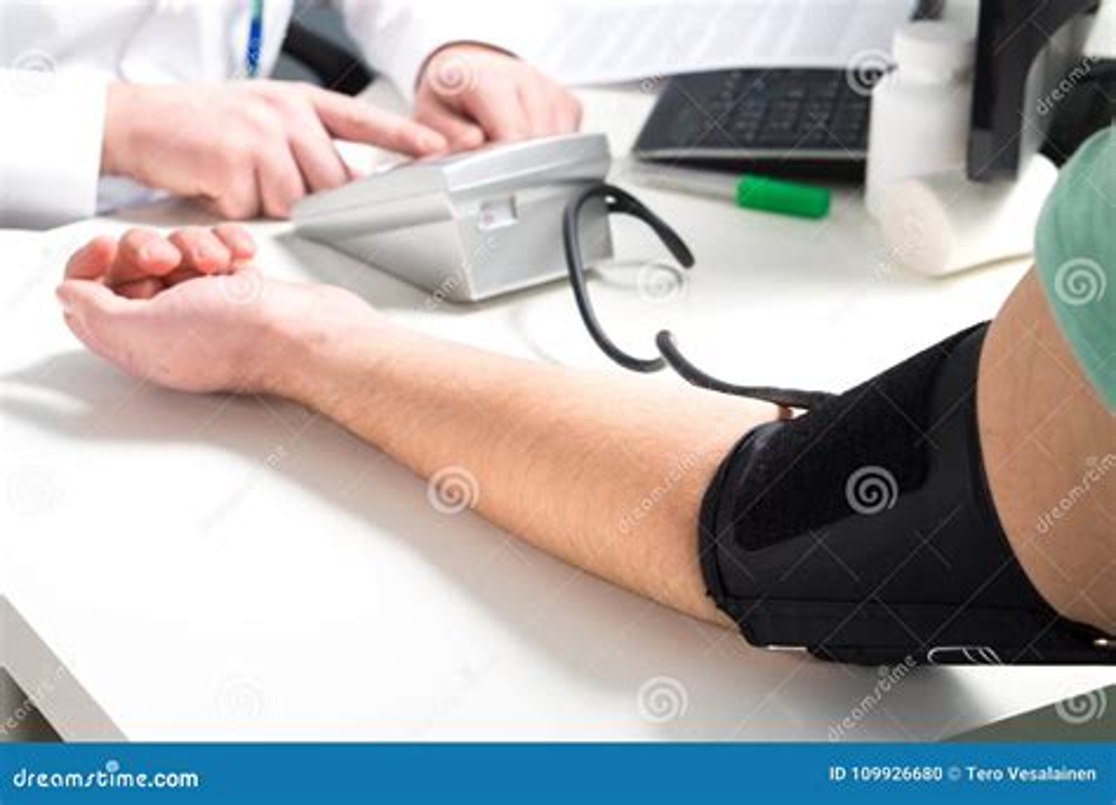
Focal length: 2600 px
The white bottle seen at 919,107 is approximately 0.2 feet in width.
The longest side of the white bottle seen at 919,107 is approximately 0.4 feet.
The distance from the camera to the green marker seen at 735,189 is 4.9 feet.
The span of the blood pressure monitor seen at 469,215 along its longest direction is 0.5 feet.
